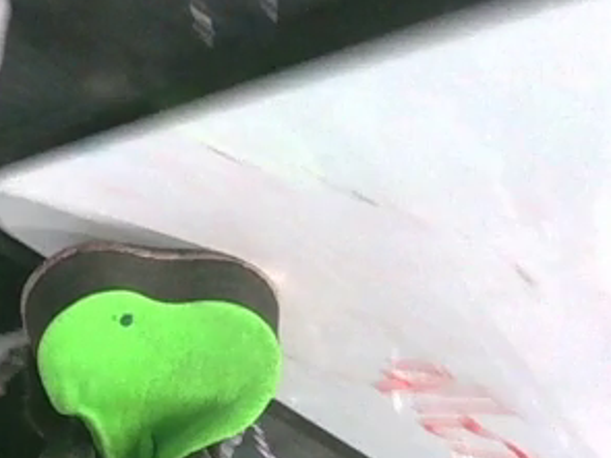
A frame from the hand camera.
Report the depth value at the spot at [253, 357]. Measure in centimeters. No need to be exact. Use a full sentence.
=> The spot at [253, 357] sits 12 centimeters from the camera.
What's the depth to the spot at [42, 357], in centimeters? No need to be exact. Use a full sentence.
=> The spot at [42, 357] lies at roughly 12 centimeters from the camera.
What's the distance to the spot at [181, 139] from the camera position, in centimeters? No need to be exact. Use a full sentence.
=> The estimated depth of the spot at [181, 139] from the camera is 11 centimeters.
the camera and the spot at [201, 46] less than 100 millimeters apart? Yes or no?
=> No.
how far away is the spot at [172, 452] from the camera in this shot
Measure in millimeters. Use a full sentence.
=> The camera is separated from the spot at [172, 452] by 120 millimeters.
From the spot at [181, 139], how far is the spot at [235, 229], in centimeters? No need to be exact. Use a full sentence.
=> distance from the spot at [181, 139] to the spot at [235, 229] is roughly 2 centimeters
